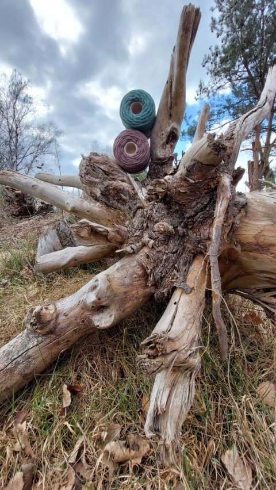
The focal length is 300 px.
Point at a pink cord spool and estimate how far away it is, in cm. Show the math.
Location: (131, 151)
Edge pixels: (126, 129), (137, 173)
Size in the image = √((137 − 126)² + (173 − 129)²) = 45 px
True size ≈ 12.5 cm
Distance from the camera = focal length × true size ÷ size in the image = 300 × 12.5 ÷ 45 = 83.3 cm
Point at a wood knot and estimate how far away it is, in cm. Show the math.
Location: (41, 318)
Edge pixels: (28, 328), (56, 309)
Size in the image = √((56 − 28)² + (328 − 309)²) = 34 px
True size ≈ 6.7 cm
Distance from the camera = focal length × true size ÷ size in the image = 300 × 6.7 ÷ 34 = 59.1 cm
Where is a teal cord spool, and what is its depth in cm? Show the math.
Location: (138, 111)
Edge pixels: (132, 90), (147, 137)
Size in the image = √((147 − 132)² + (137 − 90)²) = 49 px
True size ≈ 14.2 cm
Distance from the camera = focal length × true size ÷ size in the image = 300 × 14.2 ÷ 49 = 86.9 cm
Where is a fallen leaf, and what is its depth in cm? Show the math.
Location: (127, 449)
Edge pixels: (104, 452), (149, 446)
Size in the image = √((149 − 104)² + (452 − 446)²) = 45 px
True size ≈ 7.5 cm
Distance from the camera = focal length × true size ÷ size in the image = 300 × 7.5 ÷ 45 = 50.0 cm
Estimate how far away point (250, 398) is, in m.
0.552
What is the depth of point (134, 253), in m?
0.682
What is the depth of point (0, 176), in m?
0.999
